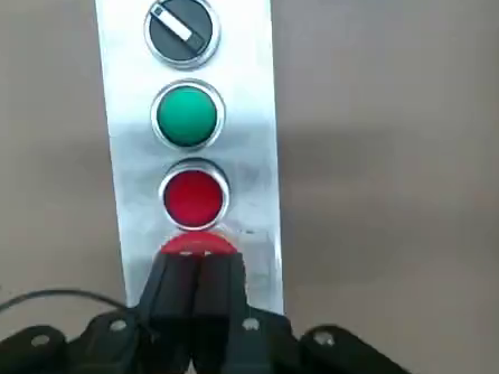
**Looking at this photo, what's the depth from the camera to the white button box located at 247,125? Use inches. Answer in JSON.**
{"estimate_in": 7.1}

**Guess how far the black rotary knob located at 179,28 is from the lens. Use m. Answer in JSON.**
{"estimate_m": 0.164}

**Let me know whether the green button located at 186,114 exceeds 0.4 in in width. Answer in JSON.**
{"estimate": true}

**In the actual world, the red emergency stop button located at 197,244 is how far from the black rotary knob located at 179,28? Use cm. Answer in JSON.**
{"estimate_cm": 8.5}

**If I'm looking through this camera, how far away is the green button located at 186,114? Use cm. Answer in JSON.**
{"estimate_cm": 17.2}

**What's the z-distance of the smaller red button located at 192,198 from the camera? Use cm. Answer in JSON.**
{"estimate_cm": 17.5}

